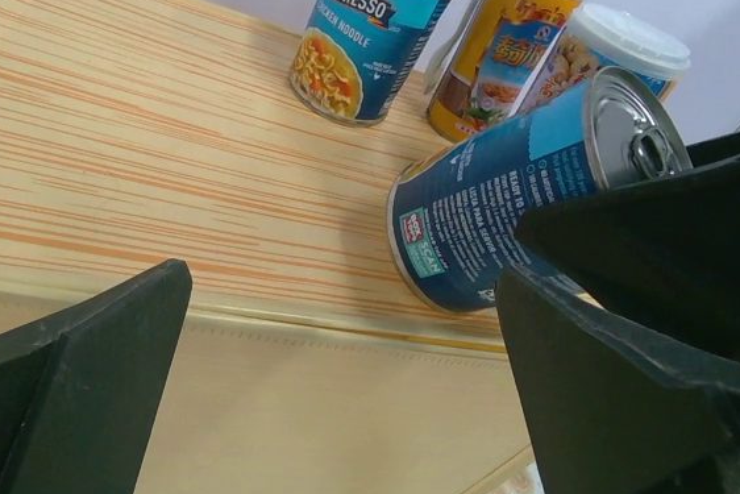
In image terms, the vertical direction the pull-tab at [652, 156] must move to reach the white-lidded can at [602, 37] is up.
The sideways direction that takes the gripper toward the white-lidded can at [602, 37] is right.
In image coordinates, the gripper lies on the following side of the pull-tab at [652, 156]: left.
